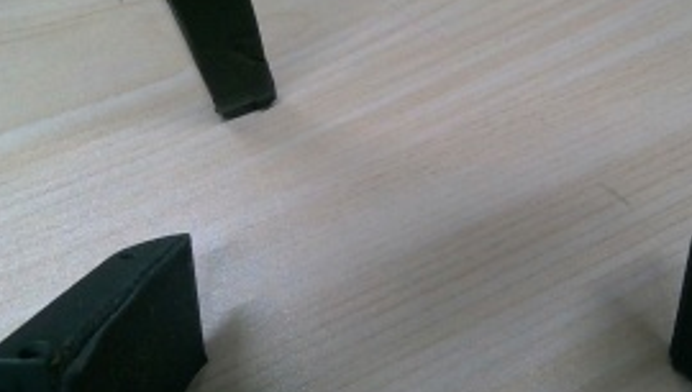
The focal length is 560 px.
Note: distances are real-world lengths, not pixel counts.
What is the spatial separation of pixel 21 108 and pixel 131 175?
0.142 feet

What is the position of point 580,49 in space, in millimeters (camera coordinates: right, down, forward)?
(74, -46, 173)

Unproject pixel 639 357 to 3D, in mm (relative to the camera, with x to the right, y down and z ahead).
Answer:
(66, 36, 118)

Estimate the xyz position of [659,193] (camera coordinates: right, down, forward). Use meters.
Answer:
(0.086, -0.001, 0.145)

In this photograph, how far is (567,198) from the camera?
146 millimetres

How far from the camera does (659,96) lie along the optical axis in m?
0.16

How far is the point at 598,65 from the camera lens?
6.68 inches

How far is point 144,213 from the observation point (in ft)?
0.47

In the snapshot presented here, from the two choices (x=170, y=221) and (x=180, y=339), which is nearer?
(x=180, y=339)

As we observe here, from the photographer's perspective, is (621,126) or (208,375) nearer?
(208,375)

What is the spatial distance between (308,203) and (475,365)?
59 millimetres

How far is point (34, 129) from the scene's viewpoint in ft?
0.54

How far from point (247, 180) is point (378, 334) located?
0.06m

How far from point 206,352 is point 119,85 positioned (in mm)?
97

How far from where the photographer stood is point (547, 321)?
0.13 m

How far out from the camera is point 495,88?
16.6 centimetres

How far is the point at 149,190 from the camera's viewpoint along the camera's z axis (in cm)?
15.3

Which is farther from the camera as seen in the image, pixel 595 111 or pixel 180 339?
pixel 595 111

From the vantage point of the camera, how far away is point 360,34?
18.1cm

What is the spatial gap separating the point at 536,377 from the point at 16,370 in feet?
0.34

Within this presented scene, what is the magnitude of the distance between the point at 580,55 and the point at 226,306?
0.13 m
